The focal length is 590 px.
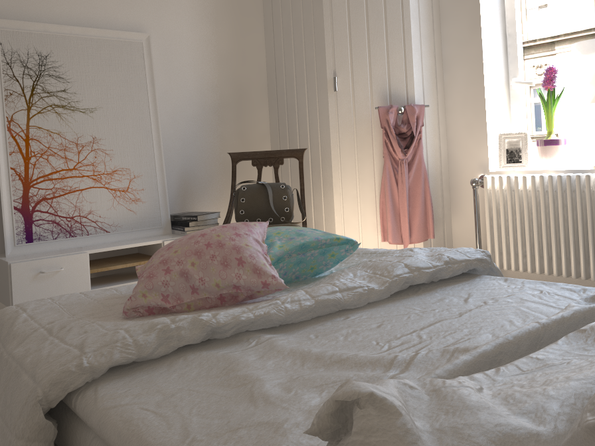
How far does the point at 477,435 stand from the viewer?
0.56 metres

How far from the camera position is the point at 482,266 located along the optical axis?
1655 millimetres

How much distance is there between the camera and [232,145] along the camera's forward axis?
376 cm

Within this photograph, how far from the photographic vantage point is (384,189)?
11.2ft

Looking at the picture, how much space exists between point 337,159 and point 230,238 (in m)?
2.14

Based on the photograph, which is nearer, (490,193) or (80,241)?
(80,241)

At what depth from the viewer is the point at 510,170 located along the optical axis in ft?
10.9

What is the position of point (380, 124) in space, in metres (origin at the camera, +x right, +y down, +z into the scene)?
(0.49, -0.58, 3.38)

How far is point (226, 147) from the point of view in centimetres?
374

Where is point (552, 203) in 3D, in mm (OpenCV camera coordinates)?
(1296, -99, 2956)

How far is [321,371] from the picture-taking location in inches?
39.3

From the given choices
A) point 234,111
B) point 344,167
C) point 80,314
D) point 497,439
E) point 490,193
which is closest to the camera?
point 497,439

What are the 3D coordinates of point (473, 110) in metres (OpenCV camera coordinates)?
(1.05, -0.67, 3.43)

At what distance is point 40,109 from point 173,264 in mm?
2001

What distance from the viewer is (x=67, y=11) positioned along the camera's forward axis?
3.07 metres

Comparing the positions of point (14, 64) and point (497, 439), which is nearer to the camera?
point (497, 439)

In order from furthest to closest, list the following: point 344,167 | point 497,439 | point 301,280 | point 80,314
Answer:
point 344,167 → point 301,280 → point 80,314 → point 497,439

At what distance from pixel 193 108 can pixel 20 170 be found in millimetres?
1081

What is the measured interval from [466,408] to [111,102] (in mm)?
2963

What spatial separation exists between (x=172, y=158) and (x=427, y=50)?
1.67 metres

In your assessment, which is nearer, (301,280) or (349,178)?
(301,280)

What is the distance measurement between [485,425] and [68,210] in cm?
281

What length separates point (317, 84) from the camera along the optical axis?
351cm
